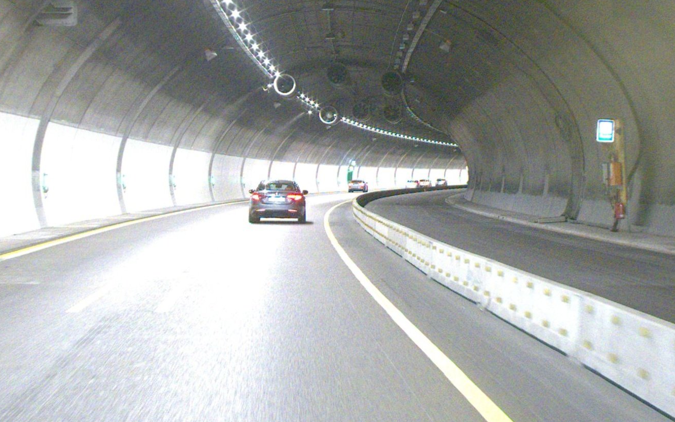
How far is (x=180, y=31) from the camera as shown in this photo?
5768cm

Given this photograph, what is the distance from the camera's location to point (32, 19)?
1457 inches

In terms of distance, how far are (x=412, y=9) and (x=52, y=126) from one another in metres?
22.8

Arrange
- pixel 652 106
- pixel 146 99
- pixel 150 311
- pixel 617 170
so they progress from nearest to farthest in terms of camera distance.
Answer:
pixel 150 311 → pixel 652 106 → pixel 617 170 → pixel 146 99

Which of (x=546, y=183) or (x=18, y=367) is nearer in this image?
(x=18, y=367)

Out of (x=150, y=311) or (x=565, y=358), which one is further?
(x=150, y=311)

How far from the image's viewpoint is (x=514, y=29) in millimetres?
58359

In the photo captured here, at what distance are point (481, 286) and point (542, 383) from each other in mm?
8657

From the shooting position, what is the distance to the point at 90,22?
39.3 meters

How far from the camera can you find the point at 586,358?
1436cm

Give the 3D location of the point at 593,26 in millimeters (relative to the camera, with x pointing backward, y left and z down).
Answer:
(-47805, -6946, -4967)

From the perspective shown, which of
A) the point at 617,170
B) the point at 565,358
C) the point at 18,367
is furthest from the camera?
the point at 617,170

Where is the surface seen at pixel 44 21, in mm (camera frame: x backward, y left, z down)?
(-38641, 6484, -4165)

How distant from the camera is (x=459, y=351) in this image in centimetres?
1521

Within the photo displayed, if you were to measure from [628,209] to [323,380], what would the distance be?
40322 millimetres

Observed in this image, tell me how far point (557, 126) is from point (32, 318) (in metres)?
51.7

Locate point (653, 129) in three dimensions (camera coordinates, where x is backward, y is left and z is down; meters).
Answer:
(-48.96, -8.75, -2.24)

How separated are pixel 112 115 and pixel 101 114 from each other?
7.84ft

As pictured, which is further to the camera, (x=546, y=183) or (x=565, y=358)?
(x=546, y=183)

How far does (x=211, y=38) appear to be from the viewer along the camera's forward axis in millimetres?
65205

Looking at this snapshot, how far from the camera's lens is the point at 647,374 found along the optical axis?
12035 mm

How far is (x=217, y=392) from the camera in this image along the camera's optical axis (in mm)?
12179

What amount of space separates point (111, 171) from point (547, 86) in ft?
53.0
